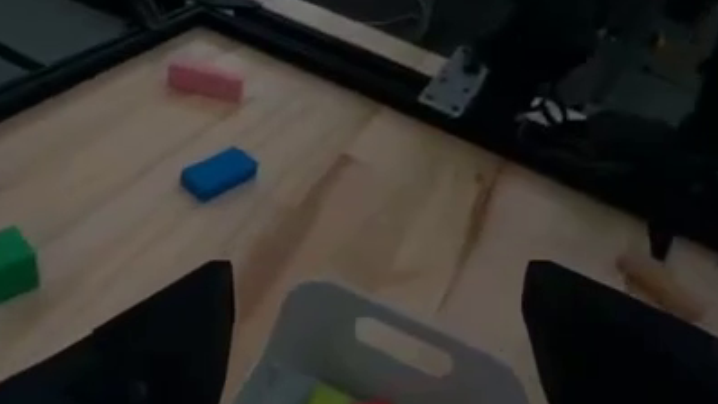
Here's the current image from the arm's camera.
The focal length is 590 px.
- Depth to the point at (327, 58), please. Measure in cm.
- 67.8cm
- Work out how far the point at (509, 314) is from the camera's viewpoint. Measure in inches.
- 18.0in
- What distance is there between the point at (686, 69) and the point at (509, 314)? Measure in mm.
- 3633mm
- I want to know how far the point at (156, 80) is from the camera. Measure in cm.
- 58.2cm
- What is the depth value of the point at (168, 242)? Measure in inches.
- 16.6in
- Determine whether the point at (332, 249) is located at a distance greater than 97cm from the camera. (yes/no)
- No
